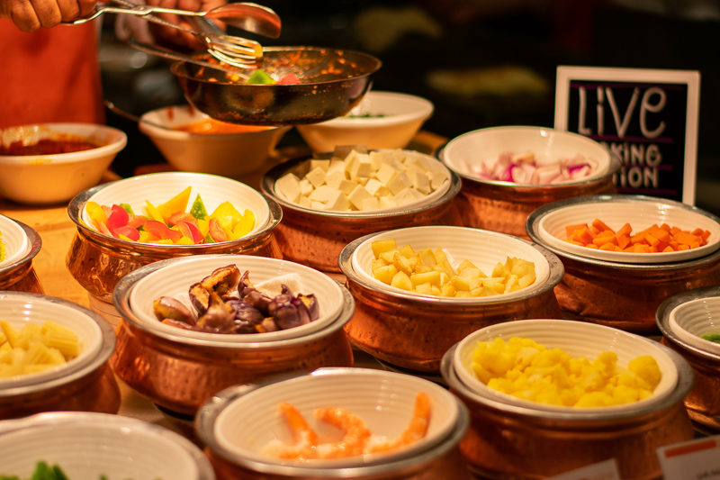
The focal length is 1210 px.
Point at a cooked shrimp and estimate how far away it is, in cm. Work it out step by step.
Location: (411, 429)
Endpoints: (377, 452), (429, 397)
Apparent span = sqrt((429 - 377)^2 + (452 - 397)^2) = 76 px
Actual span: about 5.8 cm
Distance = focal length * actual span / apparent span = 1210 * 5.8 / 76 = 92.3 cm
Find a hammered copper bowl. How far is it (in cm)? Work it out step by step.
Location: (220, 354)
Endpoints: (119, 343), (349, 318)
Apparent span = sqrt((349 - 119)^2 + (343 - 318)^2) = 231 px
Actual span: about 19.5 cm
Distance = focal length * actual span / apparent span = 1210 * 19.5 / 231 = 102.1 cm
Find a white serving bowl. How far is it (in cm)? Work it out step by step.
Location: (319, 390)
Endpoints: (195, 425), (460, 406)
Apparent span = sqrt((460 - 195)^2 + (425 - 406)^2) = 266 px
Actual span: about 20.7 cm
Distance = focal length * actual span / apparent span = 1210 * 20.7 / 266 = 94.2 cm
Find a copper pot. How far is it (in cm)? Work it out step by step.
Location: (568, 435)
Endpoints: (465, 435), (692, 431)
Apparent span = sqrt((692 - 465)^2 + (435 - 431)^2) = 227 px
Actual span: about 17.9 cm
Distance = focal length * actual span / apparent span = 1210 * 17.9 / 227 = 95.4 cm
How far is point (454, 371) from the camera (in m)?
1.007
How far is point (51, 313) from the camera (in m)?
1.042
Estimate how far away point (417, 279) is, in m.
1.169
